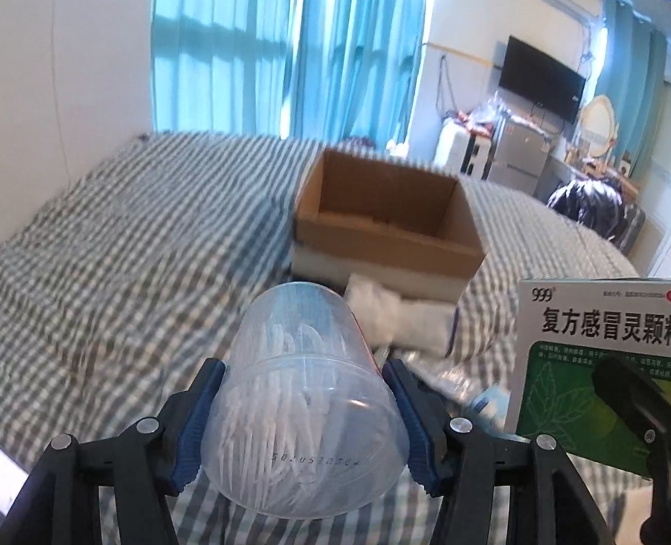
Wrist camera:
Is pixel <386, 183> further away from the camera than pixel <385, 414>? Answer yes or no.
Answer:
yes
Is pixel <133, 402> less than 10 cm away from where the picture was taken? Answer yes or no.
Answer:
no
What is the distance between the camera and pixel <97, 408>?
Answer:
20.5 cm
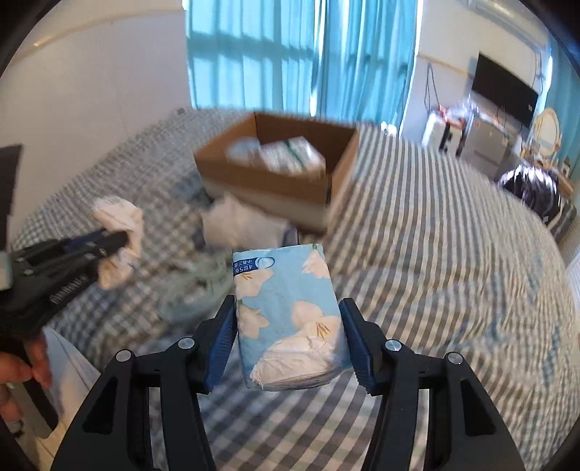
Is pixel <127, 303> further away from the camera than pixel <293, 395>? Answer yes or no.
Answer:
yes
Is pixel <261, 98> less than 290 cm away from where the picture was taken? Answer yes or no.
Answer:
yes
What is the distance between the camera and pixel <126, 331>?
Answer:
19.8 cm
